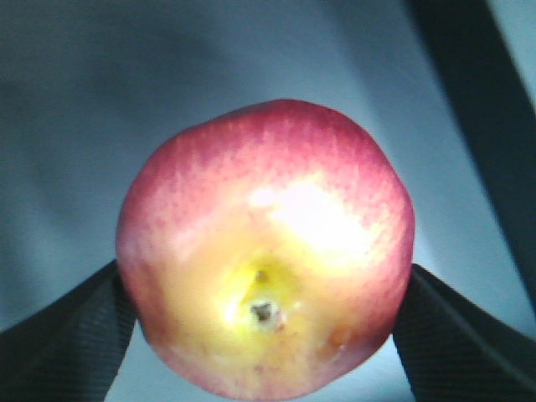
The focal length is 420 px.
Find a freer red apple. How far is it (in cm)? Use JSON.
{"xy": [266, 222], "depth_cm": 8.5}
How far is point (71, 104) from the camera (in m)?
0.258
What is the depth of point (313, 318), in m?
0.092
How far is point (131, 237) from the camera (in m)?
0.095
